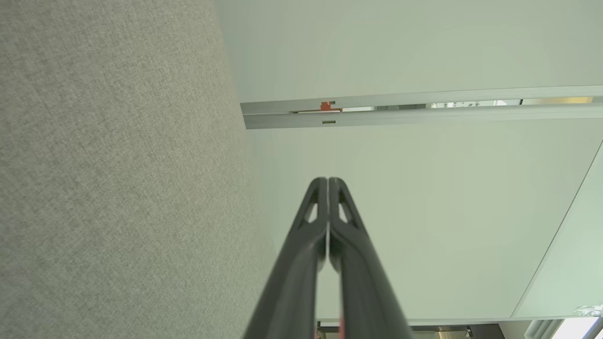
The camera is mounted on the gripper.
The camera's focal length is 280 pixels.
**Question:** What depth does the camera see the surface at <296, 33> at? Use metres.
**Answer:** 0.648 m

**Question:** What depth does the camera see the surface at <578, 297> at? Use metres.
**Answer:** 0.990 m

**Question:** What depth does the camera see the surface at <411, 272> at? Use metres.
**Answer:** 0.998 m

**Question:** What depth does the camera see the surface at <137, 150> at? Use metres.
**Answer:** 0.206 m

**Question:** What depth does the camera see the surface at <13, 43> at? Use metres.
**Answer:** 0.130 m

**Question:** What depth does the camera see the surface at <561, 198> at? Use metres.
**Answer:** 0.781 m

